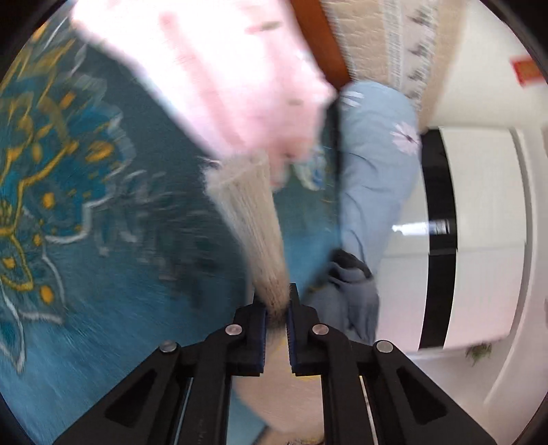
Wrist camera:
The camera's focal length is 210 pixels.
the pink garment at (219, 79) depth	114mm
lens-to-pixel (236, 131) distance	142mm
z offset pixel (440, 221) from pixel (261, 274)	1252mm
